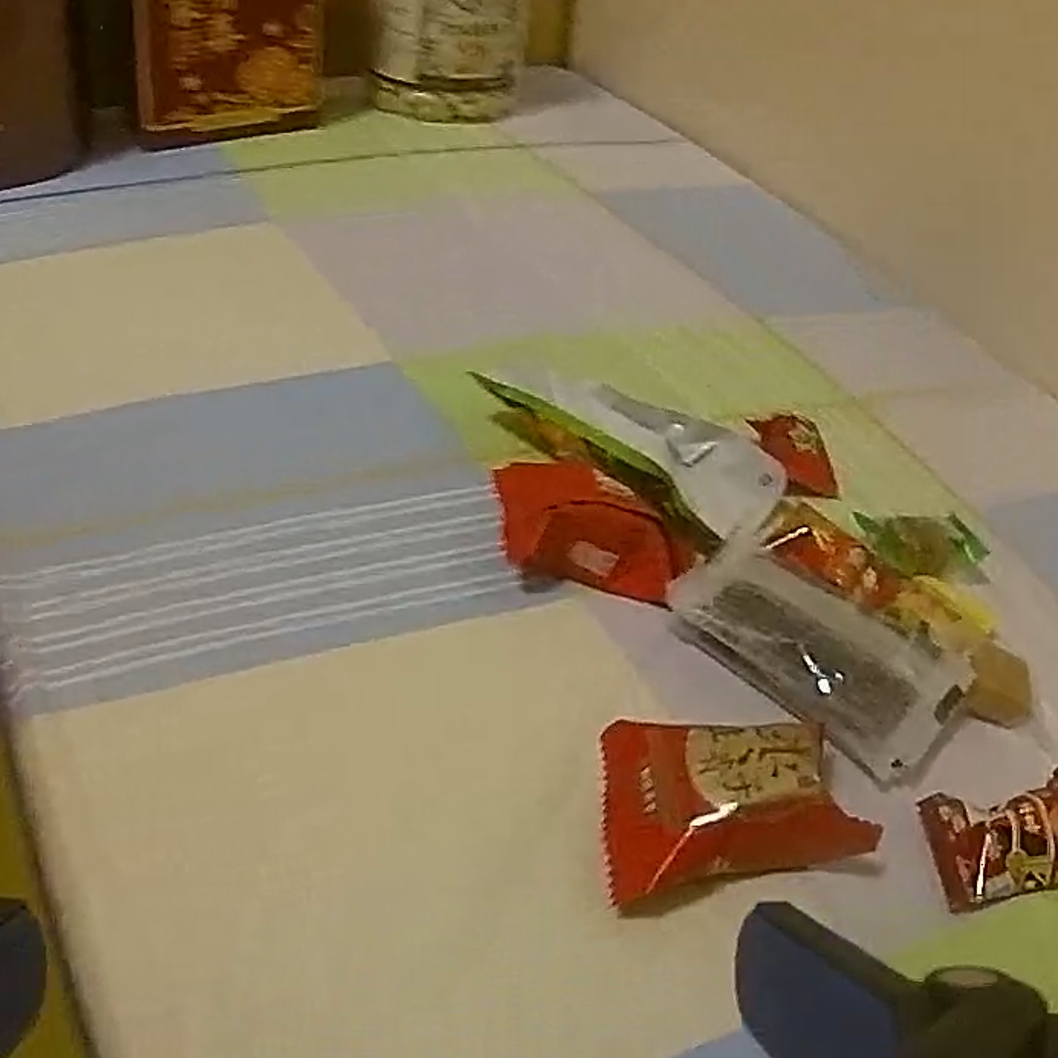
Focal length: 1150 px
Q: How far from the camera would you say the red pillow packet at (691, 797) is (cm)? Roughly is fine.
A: 26 cm.
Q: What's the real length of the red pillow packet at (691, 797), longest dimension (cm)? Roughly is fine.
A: 6 cm.
